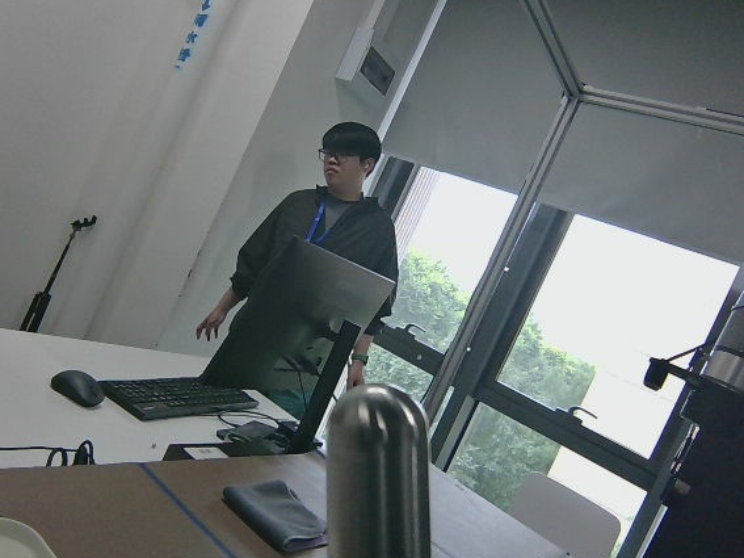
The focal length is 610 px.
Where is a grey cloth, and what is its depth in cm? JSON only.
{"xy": [270, 507], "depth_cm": 80.0}
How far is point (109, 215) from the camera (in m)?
2.526
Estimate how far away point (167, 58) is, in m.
2.537
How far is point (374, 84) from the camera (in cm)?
272.3
